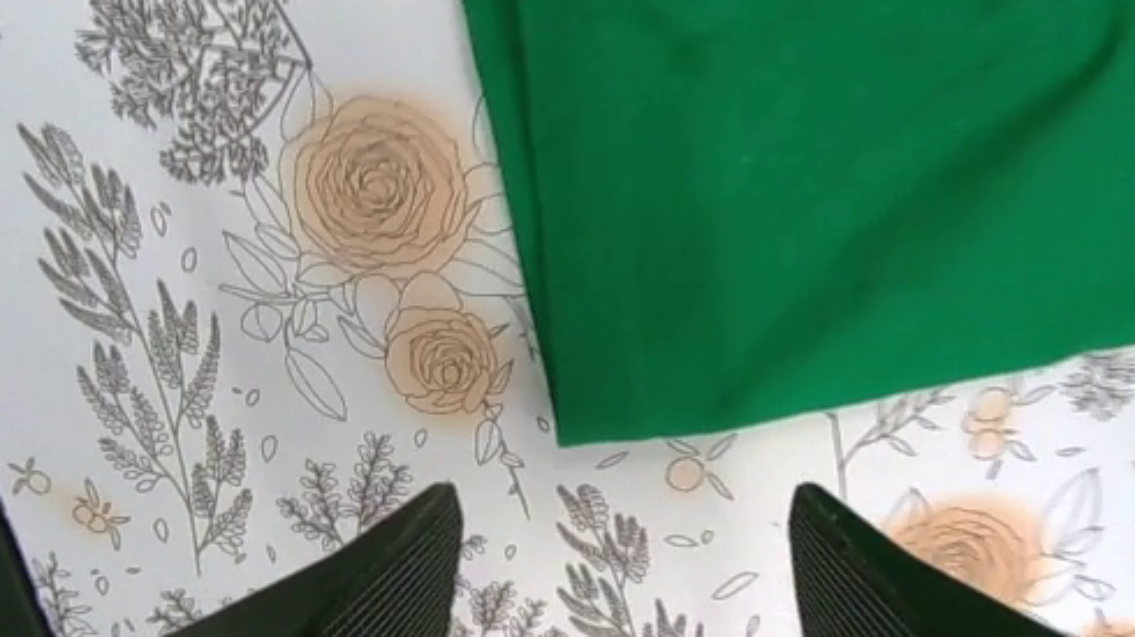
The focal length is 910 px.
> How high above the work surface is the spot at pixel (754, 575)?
0.000 m.
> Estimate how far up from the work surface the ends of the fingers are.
0.070 m.
